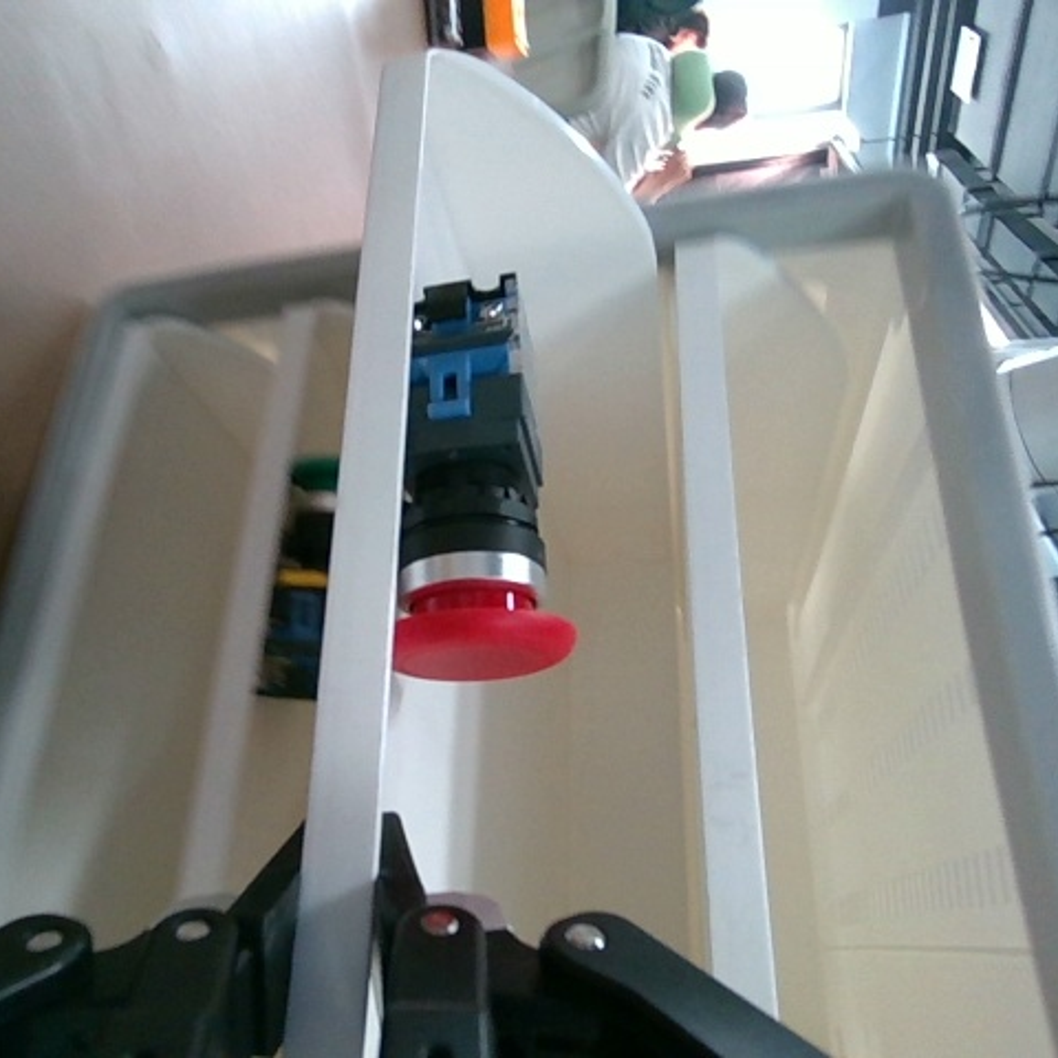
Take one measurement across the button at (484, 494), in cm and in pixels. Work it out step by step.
True size ≈ 8.8 cm
Edge pixels: (484, 289), (484, 679)
Size in pixels = 679 - 289 = 390 px
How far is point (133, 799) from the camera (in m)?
0.291
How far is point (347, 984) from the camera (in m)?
0.122
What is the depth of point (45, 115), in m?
0.299
